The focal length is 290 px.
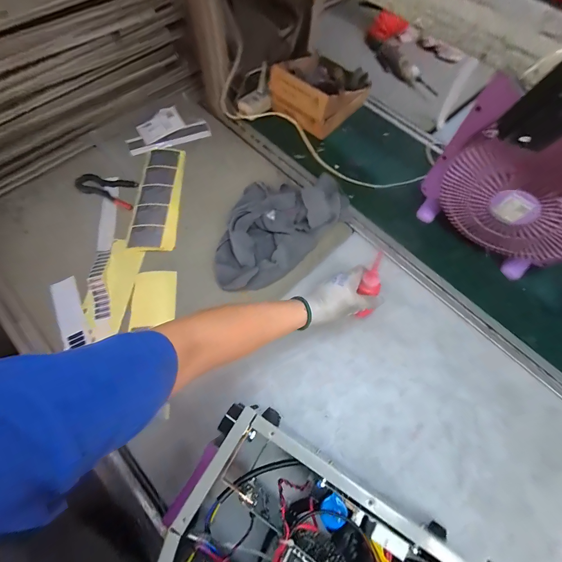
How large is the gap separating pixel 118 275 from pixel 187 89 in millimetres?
553

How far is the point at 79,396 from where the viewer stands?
22.3 cm

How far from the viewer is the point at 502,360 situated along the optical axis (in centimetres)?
53.0

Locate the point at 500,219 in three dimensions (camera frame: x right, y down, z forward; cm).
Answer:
(39.8, -11.2, 51.8)

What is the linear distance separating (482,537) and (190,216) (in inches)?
28.67

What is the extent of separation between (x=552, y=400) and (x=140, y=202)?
34.85 inches

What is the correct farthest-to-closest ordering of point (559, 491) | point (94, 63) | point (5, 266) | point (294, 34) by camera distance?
1. point (294, 34)
2. point (5, 266)
3. point (94, 63)
4. point (559, 491)

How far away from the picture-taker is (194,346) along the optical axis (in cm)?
32.3

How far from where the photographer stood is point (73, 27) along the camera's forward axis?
51.4 cm

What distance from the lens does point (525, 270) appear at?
59.8 cm

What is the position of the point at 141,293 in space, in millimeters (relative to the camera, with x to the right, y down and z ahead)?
(-276, 25, 566)

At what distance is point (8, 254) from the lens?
2.226 feet

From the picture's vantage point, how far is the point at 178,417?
1.587 feet

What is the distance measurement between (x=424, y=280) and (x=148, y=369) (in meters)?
0.55

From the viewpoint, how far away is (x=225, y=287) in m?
0.55

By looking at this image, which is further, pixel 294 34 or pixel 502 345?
pixel 294 34

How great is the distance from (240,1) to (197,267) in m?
0.91

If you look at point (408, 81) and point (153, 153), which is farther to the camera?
point (408, 81)

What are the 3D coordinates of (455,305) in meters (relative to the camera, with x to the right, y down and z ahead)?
(0.351, 0.049, 0.576)

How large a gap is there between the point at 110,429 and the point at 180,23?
2.788 feet

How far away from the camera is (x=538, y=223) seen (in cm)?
47.9

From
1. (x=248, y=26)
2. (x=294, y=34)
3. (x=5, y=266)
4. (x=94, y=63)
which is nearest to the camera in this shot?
(x=94, y=63)

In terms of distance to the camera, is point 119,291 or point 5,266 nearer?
point 119,291
